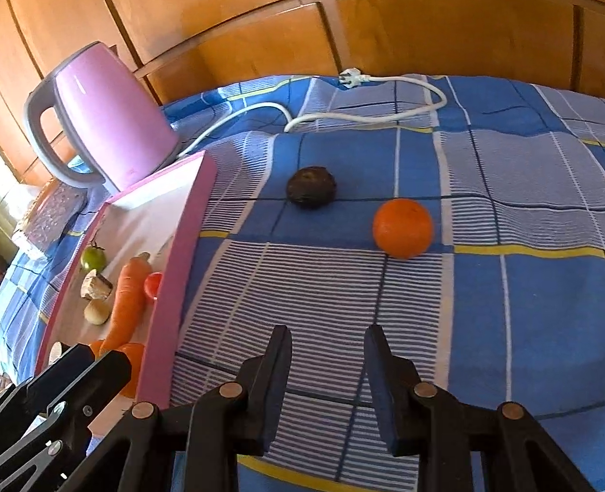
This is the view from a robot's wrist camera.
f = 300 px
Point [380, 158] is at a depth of 247 mm.
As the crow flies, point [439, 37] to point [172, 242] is 419 mm.
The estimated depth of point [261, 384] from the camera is 80 mm.
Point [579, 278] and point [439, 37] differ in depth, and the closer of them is point [579, 278].
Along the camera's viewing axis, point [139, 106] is 339 mm out.
